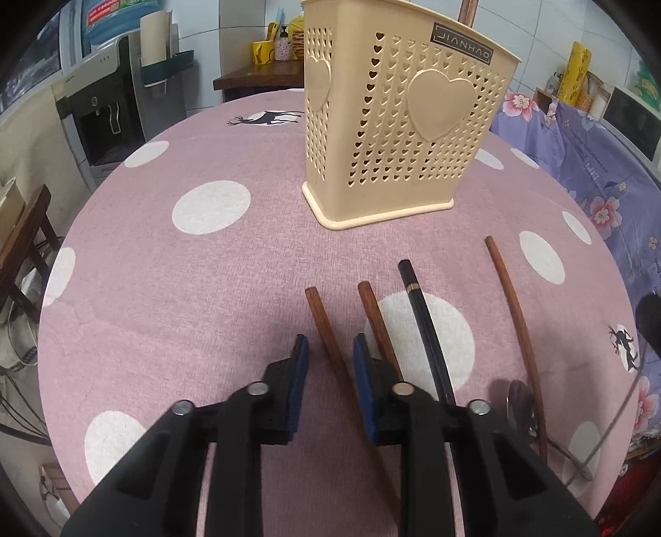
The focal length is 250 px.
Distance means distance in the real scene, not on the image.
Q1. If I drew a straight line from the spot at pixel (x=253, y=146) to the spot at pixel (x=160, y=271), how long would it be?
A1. 177 millimetres.

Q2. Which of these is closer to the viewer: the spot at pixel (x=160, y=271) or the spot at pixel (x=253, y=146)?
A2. The spot at pixel (x=160, y=271).

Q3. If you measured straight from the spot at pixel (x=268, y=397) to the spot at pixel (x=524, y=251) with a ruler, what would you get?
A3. 247 millimetres.

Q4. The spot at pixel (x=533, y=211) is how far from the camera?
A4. 240 millimetres.

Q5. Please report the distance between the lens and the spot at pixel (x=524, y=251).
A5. 192 millimetres.

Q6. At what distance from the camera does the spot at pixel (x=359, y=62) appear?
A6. 85 millimetres.

